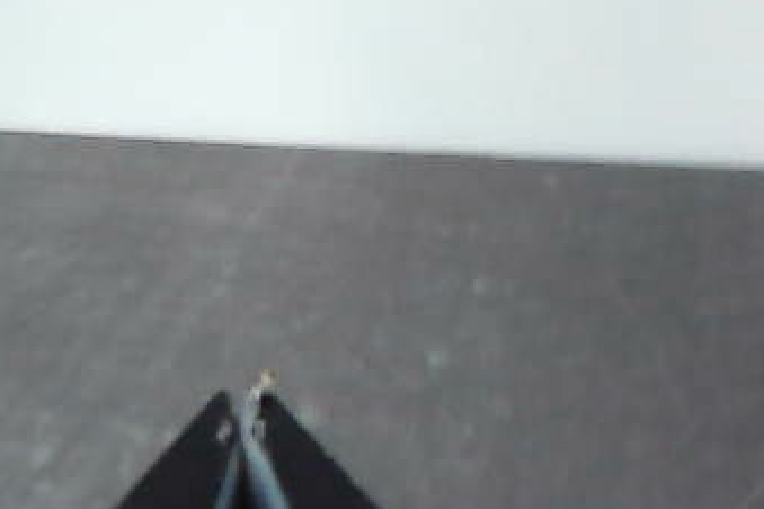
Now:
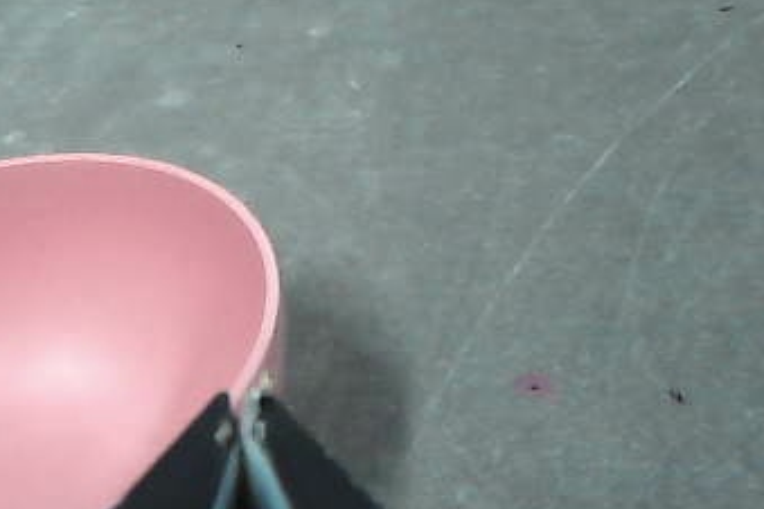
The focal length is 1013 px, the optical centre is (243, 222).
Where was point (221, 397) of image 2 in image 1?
on the gripper
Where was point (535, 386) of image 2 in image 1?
out of view
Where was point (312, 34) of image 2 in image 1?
[432, 363]
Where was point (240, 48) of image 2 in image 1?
[368, 366]
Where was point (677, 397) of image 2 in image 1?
out of view
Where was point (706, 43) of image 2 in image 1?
out of view
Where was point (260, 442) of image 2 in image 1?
on the gripper
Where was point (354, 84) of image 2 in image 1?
[469, 433]
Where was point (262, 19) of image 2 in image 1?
[388, 333]
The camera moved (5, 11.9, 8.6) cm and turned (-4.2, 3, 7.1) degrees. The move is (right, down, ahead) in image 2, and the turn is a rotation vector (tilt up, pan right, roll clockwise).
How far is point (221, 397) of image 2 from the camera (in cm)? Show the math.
In image 1: it moves with the camera, so can't triangulate
Estimated depth ≈ 12.8 cm
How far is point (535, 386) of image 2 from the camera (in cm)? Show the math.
In image 1: out of view, so can't triangulate
Estimated depth ≈ 28.8 cm
